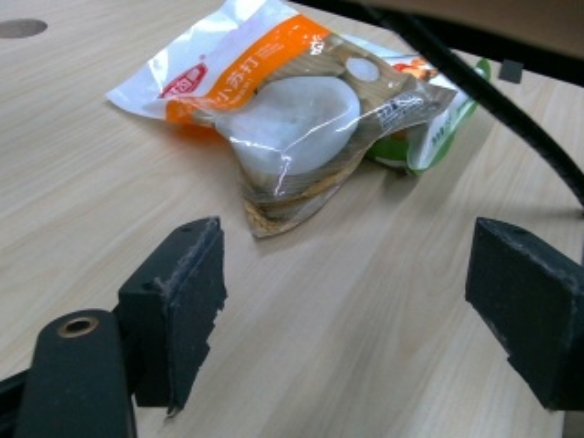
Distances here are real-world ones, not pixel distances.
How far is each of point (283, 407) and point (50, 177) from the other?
201 millimetres

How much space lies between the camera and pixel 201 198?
0.807 ft

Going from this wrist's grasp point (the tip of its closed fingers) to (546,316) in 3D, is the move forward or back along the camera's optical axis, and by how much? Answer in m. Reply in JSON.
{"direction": "back", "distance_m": 0.040}

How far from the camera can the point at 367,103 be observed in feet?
0.786

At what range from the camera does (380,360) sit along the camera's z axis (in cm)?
17.8

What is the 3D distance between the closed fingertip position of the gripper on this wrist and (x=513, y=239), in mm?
44

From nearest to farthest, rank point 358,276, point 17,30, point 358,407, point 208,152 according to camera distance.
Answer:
point 358,407 < point 358,276 < point 208,152 < point 17,30

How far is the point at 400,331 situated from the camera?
0.618 feet

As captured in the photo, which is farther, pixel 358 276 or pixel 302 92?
pixel 302 92

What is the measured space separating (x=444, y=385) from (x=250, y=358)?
86 millimetres

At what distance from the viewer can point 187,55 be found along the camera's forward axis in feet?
1.057

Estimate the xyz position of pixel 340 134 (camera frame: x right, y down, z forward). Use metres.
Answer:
(0.029, -0.050, 0.231)

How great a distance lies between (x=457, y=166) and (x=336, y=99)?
10.3cm

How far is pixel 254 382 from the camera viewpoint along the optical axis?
0.170 meters

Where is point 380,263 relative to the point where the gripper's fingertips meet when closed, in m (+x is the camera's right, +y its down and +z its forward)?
(0.033, 0.017, 0.103)

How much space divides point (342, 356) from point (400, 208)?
0.106 metres

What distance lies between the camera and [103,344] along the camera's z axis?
63 millimetres

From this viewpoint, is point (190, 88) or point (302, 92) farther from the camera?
point (190, 88)

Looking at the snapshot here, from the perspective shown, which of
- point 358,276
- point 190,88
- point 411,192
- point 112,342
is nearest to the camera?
point 112,342

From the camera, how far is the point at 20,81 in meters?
0.331

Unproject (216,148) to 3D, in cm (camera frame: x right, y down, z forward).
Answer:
(-5.2, -4.9, 27.9)

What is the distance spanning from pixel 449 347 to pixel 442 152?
12.6cm

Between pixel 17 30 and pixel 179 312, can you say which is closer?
pixel 179 312

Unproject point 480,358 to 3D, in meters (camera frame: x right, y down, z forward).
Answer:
(0.088, 0.065, 0.180)

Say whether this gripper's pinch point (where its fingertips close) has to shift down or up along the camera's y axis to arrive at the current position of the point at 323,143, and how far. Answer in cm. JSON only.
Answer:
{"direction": "up", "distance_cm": 5.1}

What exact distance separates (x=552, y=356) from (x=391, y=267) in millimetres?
143

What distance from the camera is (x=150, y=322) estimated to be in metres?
0.071
